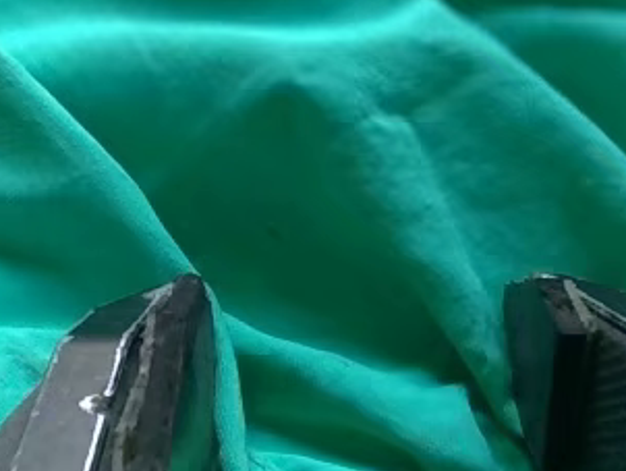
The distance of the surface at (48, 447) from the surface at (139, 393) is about 0.9 cm.
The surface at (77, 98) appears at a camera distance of 10.6 cm.
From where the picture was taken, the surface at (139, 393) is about 7.2 cm away.
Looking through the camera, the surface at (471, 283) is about 10.2 cm away.
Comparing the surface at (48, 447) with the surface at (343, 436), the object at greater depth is the surface at (343, 436).
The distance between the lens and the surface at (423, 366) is 10.4 cm.
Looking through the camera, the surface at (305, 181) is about 10.3 cm away.
